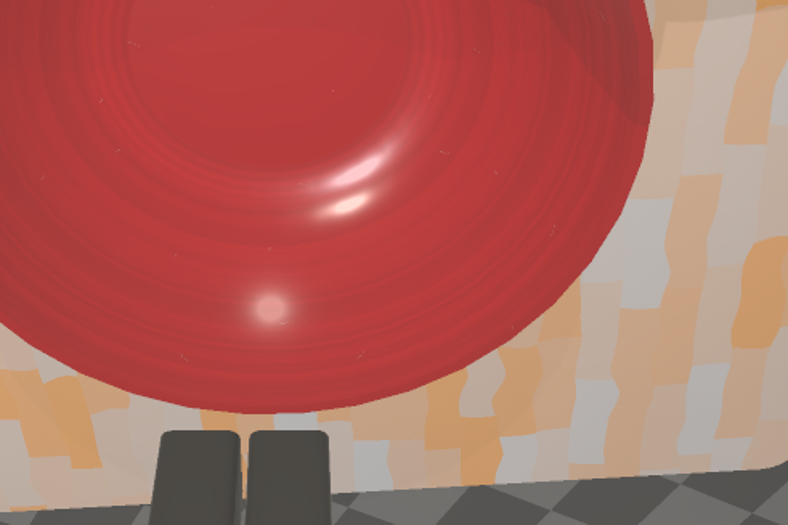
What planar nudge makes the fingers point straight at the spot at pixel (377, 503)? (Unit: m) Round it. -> 0.04 metres right; 0.19 metres down
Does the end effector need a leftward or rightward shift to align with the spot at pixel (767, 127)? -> Right
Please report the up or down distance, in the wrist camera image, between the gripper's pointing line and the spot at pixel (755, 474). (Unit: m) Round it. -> 0.18 metres down
